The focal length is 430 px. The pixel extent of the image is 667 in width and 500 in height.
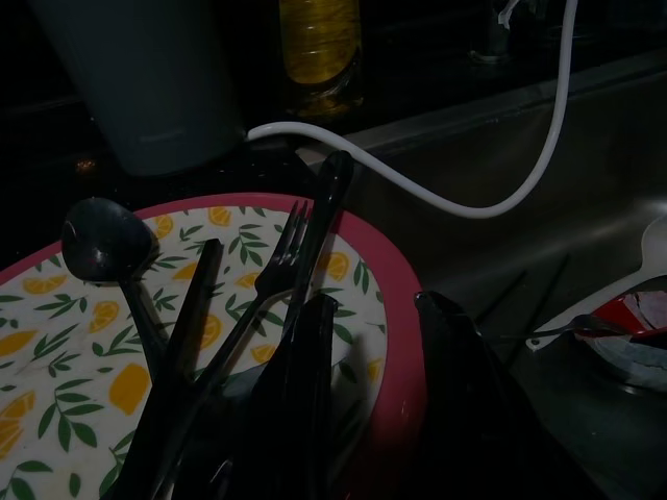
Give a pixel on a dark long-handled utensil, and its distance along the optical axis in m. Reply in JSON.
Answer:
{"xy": [322, 208], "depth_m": 0.179}

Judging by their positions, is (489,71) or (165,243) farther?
(489,71)

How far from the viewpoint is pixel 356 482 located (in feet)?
0.299

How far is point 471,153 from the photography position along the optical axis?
0.420m

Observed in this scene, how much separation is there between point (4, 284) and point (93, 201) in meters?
0.056

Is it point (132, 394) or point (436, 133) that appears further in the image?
point (436, 133)

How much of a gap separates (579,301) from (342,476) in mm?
429

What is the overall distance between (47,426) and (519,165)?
45.6 centimetres

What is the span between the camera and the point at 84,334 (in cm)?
17.4

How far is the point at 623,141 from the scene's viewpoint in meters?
0.486

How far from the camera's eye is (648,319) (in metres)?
0.415

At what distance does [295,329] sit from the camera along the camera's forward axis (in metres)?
0.095

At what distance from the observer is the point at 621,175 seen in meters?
0.512

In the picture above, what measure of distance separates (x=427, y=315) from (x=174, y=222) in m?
0.164

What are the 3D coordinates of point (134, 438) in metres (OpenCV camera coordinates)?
(-0.053, 0.050, 0.111)

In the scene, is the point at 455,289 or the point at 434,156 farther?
the point at 455,289

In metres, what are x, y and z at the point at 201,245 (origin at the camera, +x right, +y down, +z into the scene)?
(-0.069, -0.003, 0.216)

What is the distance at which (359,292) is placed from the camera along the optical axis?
146mm
